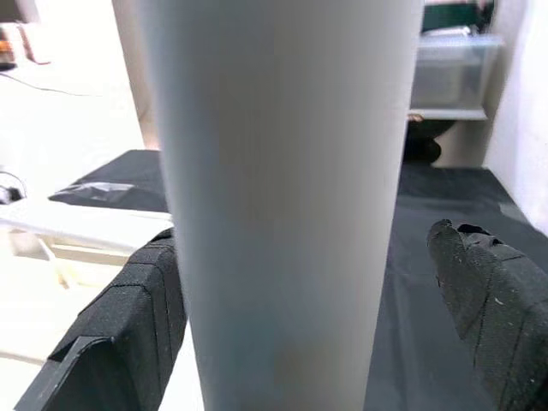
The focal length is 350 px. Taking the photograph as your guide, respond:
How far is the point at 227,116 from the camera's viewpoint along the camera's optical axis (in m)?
0.043

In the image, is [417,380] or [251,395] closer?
[251,395]

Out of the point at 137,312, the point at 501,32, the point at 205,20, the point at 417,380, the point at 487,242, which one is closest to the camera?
the point at 205,20

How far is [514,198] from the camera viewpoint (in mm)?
556

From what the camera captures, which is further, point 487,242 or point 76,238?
point 76,238

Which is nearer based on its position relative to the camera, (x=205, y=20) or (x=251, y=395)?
(x=205, y=20)

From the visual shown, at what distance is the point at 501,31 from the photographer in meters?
0.632

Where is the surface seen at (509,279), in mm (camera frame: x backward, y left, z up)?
(-69, -47, -17)

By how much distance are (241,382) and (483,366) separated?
0.054m

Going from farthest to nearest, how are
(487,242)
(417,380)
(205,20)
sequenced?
(417,380) > (487,242) > (205,20)

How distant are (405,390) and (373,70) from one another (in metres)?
0.297

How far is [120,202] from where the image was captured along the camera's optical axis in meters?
0.616

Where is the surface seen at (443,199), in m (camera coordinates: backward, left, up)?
(-0.562, -0.276, -0.004)

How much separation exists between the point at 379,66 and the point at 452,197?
0.597 metres

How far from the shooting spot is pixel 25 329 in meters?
0.326

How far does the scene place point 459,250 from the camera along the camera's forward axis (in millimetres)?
86

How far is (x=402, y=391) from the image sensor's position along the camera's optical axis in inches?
10.52

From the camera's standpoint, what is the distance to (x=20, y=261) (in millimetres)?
430

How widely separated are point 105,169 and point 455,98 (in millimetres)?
785

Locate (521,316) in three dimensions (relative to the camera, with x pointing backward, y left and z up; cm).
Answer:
(-6.4, -4.6, -2.2)

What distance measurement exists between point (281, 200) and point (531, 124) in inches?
24.95

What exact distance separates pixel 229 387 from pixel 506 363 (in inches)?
2.19

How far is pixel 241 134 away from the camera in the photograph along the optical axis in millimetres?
43
